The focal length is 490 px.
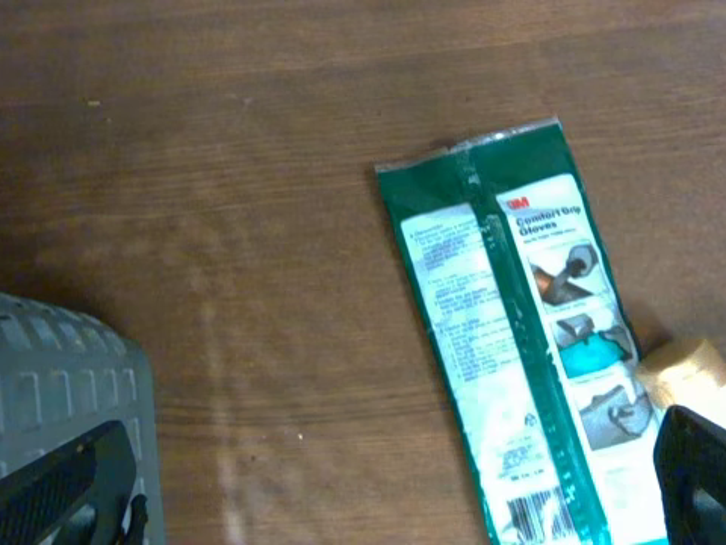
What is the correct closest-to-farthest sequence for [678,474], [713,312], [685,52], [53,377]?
[678,474], [53,377], [713,312], [685,52]

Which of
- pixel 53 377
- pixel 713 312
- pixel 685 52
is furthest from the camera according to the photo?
pixel 685 52

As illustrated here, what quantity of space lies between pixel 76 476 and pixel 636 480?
1.095 feet

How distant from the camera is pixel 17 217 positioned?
0.399 metres

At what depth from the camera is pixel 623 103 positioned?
0.356 meters

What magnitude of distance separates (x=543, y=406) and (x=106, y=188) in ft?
1.194

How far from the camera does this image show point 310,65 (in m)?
0.389

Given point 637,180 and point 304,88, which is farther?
point 304,88

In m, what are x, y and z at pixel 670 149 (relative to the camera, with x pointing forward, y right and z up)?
(0.347, 0.225, 0.090)

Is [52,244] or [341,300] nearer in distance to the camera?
[341,300]

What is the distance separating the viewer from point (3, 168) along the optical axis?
40.6cm

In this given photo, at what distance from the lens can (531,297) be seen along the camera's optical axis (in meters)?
0.329

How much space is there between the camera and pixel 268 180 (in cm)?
37.9

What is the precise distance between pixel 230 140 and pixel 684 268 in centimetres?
34.8

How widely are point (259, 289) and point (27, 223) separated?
0.198 metres

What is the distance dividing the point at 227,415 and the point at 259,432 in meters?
0.026

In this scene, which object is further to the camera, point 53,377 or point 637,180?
point 637,180

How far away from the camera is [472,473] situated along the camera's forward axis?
0.321m

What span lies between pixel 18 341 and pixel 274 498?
0.196 metres

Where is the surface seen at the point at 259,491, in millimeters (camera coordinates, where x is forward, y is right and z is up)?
(346, -72, -154)

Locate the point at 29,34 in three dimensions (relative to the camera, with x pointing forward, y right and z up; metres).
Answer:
(0.423, -0.281, 0.201)

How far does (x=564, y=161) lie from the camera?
0.349m

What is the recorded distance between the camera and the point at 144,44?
16.08 inches
